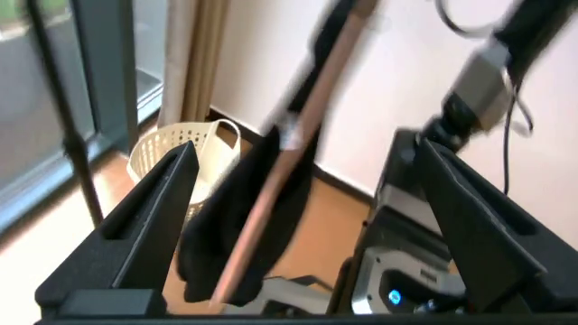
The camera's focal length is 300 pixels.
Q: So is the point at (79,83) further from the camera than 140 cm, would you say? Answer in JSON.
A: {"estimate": false}
